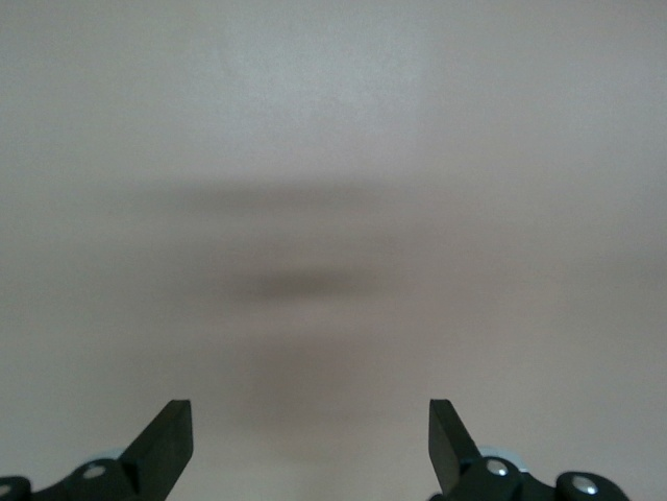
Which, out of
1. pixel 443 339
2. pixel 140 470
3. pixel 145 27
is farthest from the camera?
pixel 443 339

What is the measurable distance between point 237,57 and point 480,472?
42.2 cm

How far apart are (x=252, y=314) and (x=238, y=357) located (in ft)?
0.20

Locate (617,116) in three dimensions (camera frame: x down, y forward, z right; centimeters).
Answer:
(-15.4, 44.6, 31.3)

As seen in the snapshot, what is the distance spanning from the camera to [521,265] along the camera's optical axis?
1.623 ft

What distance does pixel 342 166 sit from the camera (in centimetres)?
45.0

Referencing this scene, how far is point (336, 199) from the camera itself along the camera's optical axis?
462 mm

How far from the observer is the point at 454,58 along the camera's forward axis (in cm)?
41.9

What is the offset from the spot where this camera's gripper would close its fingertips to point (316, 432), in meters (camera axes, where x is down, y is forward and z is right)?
(0.180, 0.385, -0.018)

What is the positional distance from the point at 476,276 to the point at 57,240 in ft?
1.61

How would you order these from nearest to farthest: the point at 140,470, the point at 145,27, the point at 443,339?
the point at 140,470, the point at 145,27, the point at 443,339

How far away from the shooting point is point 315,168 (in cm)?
44.9

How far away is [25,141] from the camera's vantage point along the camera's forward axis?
16.47 inches

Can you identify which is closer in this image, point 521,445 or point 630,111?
point 630,111

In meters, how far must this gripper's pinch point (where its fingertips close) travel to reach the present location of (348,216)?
0.32

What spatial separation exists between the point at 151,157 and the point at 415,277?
12.97 inches

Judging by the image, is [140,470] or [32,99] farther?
[32,99]

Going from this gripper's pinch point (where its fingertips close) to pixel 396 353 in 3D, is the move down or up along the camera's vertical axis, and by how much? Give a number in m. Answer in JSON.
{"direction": "down", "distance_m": 0.065}

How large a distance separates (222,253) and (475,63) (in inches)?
13.66

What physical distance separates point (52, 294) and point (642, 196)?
71.0cm

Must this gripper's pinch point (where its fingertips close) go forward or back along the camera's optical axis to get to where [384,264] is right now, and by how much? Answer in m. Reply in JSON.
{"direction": "forward", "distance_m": 0.322}

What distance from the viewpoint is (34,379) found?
1.649 ft

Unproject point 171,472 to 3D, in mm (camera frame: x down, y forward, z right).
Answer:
(71, 131, -54)

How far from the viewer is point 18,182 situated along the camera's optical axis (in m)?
0.43

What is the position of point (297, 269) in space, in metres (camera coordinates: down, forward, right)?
(0.018, 0.484, -0.047)

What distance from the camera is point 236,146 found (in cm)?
43.9

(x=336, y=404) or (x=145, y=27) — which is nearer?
(x=145, y=27)
